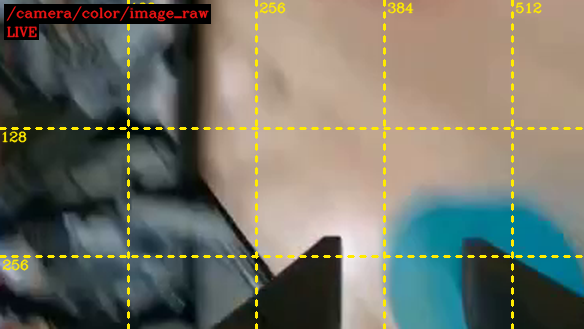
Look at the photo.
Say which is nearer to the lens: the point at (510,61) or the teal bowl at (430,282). The point at (510,61)
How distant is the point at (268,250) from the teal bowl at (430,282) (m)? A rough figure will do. 0.30 m
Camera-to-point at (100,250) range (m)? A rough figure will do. 0.72 m
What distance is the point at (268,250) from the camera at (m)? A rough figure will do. 0.58 m
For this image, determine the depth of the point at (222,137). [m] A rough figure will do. 0.64 m
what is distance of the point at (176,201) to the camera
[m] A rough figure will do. 0.72 m
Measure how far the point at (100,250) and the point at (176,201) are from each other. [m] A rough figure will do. 0.12 m
